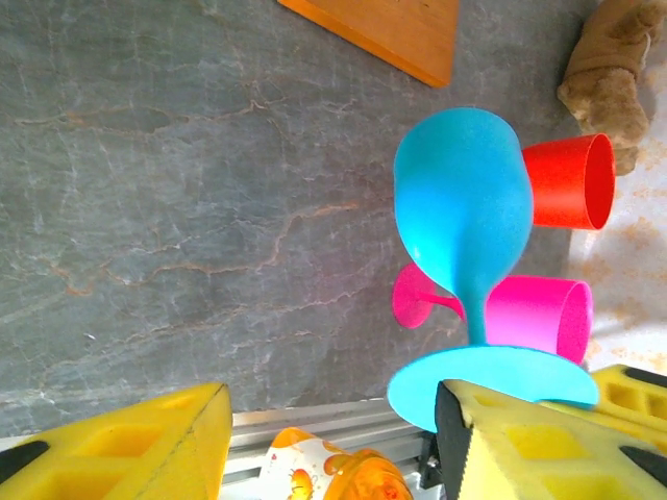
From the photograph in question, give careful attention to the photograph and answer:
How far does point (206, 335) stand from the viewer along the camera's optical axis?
305 mm

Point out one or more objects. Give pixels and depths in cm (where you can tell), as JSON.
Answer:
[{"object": "red cup", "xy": [568, 182], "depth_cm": 33.0}, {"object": "blue wine glass", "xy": [464, 208]}, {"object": "pink glass", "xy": [542, 318]}, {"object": "orange patterned cup", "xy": [323, 474], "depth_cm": 29.4}]

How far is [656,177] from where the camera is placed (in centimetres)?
71.3

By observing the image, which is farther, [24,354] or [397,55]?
[397,55]

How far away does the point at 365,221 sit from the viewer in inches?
15.84

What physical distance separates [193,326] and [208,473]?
22.8cm

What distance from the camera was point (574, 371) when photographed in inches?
5.49

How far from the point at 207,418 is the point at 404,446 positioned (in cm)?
46.1

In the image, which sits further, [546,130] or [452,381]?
[546,130]

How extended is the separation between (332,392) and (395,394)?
0.240 metres

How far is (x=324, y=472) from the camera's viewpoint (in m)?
0.295

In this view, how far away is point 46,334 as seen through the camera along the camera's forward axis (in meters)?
0.238

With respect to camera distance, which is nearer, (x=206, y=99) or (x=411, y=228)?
(x=411, y=228)

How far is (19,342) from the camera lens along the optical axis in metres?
0.230

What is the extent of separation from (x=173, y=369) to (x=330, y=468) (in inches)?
5.25

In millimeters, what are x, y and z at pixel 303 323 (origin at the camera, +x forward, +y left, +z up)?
(363, 22, -64)

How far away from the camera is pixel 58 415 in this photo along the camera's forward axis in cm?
24.6

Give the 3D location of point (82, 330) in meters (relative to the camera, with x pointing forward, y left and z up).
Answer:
(0.250, 0.151, -0.049)
